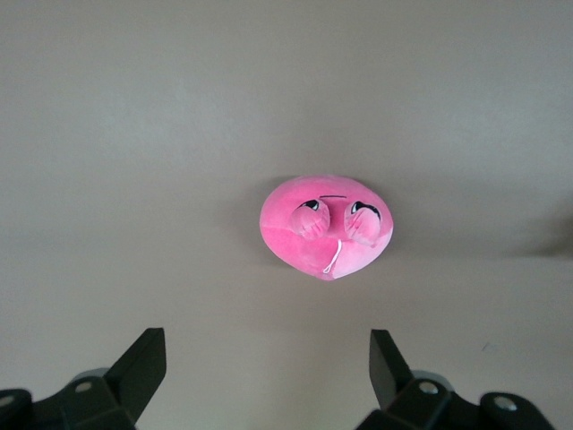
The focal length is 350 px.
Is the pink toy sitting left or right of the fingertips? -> Right
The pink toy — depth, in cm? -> 40.7 cm
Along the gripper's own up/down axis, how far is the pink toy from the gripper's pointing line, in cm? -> Up by 3.4 cm
